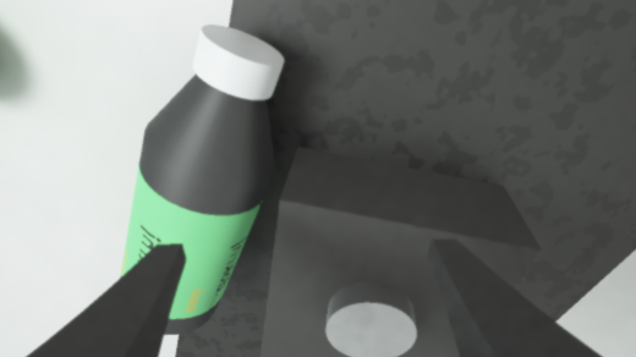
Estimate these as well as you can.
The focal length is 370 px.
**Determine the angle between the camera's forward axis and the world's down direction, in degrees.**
About 30 degrees

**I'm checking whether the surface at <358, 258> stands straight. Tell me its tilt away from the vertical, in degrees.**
About 90 degrees

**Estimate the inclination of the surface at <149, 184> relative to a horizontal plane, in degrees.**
About 34 degrees

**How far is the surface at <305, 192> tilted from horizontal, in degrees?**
About 90 degrees

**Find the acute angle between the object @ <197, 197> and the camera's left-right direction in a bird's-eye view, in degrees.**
About 66 degrees

